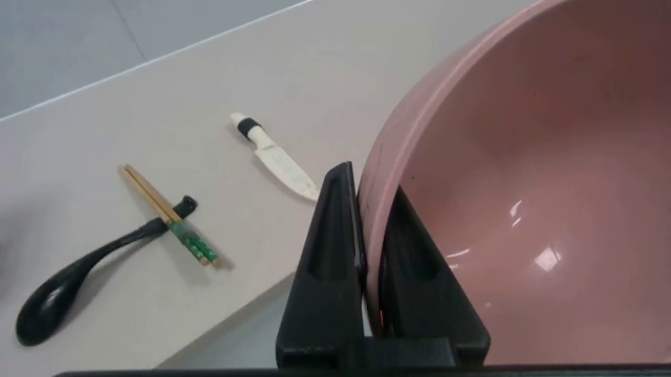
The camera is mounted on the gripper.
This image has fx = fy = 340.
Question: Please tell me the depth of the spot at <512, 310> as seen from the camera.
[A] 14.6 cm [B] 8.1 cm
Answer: [A] 14.6 cm

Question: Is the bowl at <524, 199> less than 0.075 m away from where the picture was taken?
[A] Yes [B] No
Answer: [B] No

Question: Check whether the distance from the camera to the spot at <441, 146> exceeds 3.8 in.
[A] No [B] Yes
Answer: [B] Yes

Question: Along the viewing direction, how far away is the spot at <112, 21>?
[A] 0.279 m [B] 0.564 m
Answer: [B] 0.564 m

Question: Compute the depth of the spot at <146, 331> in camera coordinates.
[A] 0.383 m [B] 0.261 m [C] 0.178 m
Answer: [B] 0.261 m

